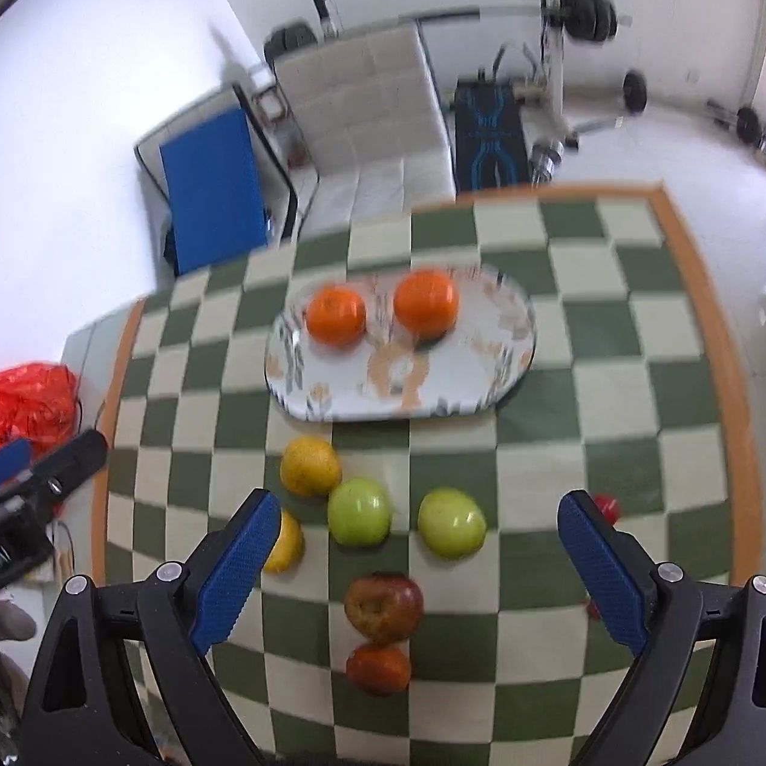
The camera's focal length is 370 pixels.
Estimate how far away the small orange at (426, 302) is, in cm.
35.9
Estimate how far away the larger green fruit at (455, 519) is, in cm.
29.0
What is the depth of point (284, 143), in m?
1.616
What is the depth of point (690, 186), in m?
1.210
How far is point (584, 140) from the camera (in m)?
1.406
